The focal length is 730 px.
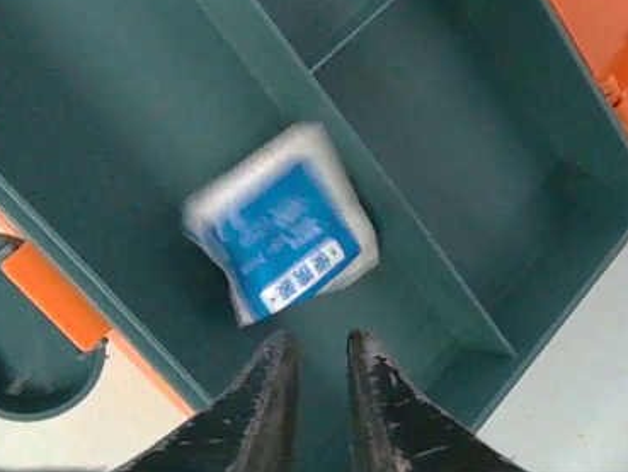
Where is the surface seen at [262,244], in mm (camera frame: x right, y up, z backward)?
(-14, -2, -200)

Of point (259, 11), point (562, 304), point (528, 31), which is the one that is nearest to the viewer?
point (259, 11)

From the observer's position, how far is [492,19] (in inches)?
9.57

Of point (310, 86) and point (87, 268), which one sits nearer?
point (87, 268)

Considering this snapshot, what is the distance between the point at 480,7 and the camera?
0.242 m

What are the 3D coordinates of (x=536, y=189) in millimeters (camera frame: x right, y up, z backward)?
(77, 16, -251)

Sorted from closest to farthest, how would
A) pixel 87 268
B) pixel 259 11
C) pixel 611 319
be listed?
1. pixel 87 268
2. pixel 259 11
3. pixel 611 319

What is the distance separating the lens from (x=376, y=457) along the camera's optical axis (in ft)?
0.275

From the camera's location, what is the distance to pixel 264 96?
20.7 cm

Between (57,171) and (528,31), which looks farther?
(528,31)

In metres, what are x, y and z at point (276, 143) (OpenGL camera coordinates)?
(-0.010, 0.025, -0.205)

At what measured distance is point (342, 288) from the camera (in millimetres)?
213

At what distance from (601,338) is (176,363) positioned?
309 mm

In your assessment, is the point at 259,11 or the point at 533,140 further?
the point at 533,140

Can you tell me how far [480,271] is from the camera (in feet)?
0.769

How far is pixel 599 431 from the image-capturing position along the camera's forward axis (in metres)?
0.408

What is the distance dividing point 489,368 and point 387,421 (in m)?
0.130

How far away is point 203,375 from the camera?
0.188m

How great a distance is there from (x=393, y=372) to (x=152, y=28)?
12.2 centimetres

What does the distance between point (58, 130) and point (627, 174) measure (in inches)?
7.10

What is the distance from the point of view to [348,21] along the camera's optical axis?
0.217m

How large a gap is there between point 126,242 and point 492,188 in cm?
12.3

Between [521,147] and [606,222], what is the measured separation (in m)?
0.038
